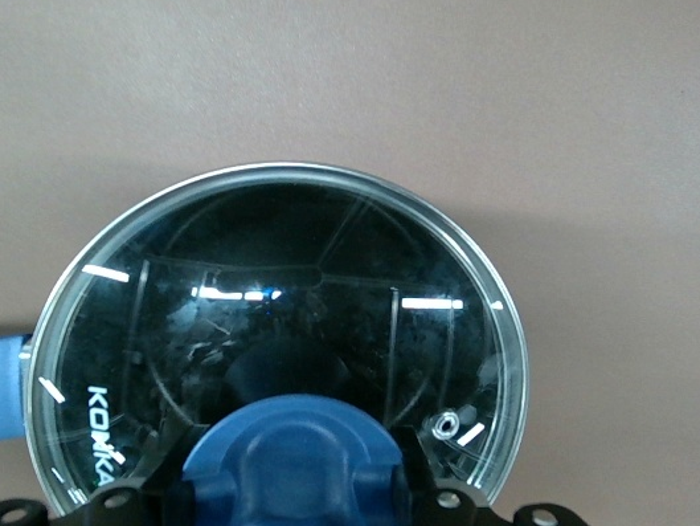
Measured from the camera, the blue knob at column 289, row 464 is 0.14 metres away.
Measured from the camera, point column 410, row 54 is 0.24 metres away.
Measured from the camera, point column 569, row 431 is 0.30 metres away.
